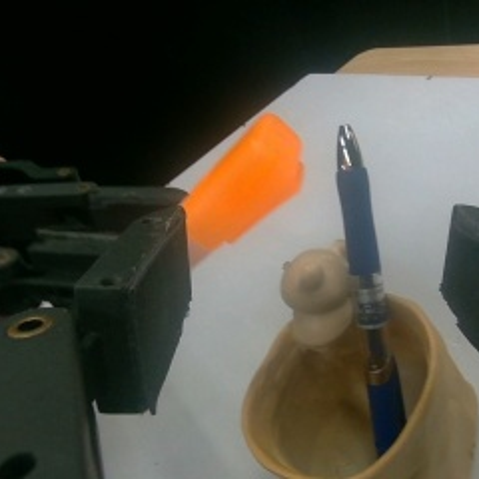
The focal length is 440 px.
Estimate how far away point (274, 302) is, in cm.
30.2
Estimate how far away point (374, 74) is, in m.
0.513
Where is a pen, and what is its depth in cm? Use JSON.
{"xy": [354, 180], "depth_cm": 15.3}
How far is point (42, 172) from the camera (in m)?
0.174
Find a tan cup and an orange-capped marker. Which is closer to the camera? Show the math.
Tan cup: pixel (306, 410), depth ≈ 19.3 cm
Orange-capped marker: pixel (254, 180), depth ≈ 11.0 cm
Compare the depths: 11.0 < 19.3
Closer to the camera: orange-capped marker
